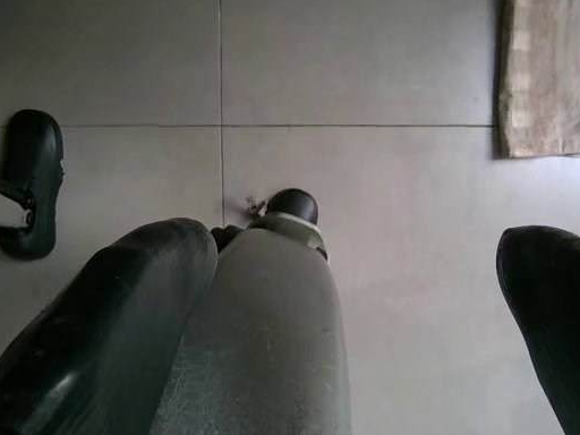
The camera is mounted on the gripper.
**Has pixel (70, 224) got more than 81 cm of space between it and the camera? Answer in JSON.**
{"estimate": false}

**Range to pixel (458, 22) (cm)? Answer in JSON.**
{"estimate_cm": 58.7}

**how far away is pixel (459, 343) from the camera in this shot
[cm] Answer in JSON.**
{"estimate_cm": 63.1}

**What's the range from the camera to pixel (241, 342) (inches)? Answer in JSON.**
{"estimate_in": 5.1}

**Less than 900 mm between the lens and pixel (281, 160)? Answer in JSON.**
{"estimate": true}

